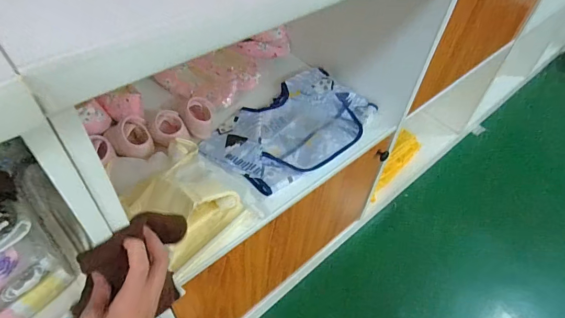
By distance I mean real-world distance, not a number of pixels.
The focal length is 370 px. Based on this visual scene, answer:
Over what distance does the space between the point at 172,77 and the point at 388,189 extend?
0.740 meters

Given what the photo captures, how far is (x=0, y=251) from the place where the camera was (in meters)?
0.366

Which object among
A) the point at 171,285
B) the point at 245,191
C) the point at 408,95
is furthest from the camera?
the point at 408,95

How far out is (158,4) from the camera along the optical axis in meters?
0.821

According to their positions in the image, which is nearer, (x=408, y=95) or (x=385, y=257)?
(x=408, y=95)

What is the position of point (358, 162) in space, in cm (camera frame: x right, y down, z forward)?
(16.2, 0.8, 78.1)

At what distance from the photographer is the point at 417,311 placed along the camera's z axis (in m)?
1.179

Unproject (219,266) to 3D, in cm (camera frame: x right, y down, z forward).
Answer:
(-10.4, 17.9, 61.1)

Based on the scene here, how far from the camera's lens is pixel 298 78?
2.744ft

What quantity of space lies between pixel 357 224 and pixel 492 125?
6.372ft

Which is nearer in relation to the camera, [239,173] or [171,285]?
[171,285]

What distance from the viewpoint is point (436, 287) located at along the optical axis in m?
1.170

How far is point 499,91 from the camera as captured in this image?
1.548 meters

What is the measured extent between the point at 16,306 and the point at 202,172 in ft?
1.029

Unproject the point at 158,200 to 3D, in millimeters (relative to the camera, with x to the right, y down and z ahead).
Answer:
(-193, 64, 568)

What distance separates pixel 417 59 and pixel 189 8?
53.1cm

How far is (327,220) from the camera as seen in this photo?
890 mm

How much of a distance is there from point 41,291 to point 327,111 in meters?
0.590

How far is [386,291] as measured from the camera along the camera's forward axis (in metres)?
1.240

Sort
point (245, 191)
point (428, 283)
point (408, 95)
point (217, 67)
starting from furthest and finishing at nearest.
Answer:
point (428, 283)
point (217, 67)
point (408, 95)
point (245, 191)

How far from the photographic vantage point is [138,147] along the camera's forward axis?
663 millimetres

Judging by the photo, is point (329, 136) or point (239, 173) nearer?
point (239, 173)

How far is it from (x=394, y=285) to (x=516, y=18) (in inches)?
33.98
